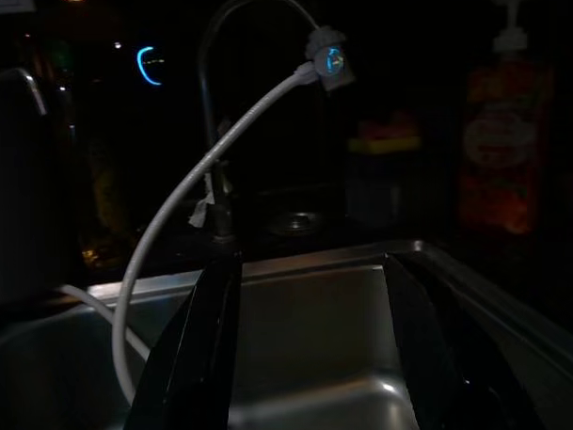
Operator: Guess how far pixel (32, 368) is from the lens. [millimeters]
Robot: 401 millimeters
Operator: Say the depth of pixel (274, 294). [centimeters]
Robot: 45.9 centimeters
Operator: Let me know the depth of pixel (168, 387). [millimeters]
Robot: 64 millimeters
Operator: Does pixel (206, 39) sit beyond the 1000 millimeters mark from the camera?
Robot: no
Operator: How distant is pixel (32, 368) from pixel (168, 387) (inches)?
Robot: 17.2 inches
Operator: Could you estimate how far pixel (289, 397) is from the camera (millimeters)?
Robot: 500 millimeters
